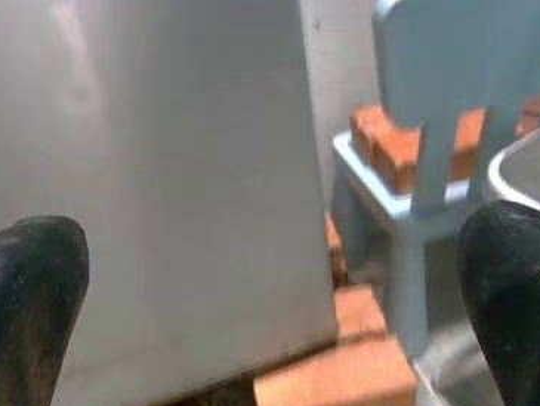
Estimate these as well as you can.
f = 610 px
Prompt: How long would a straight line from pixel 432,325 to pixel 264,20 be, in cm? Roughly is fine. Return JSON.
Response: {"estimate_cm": 70}

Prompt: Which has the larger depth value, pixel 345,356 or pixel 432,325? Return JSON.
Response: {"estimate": "pixel 432,325"}

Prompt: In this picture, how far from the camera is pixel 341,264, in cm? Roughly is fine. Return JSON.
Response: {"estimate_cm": 102}

